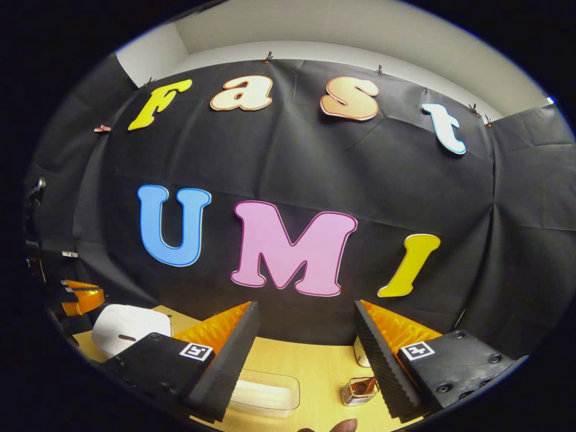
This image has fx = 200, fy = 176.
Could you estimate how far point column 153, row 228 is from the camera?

56.7 cm

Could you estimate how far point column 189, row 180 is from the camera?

55.6 cm

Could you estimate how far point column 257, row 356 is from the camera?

53.3 cm

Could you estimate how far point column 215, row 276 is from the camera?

59.0 cm

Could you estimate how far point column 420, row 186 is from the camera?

52.0 cm

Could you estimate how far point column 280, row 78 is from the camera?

56.4 cm

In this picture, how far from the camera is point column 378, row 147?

53.2 cm

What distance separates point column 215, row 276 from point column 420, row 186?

77.2 cm

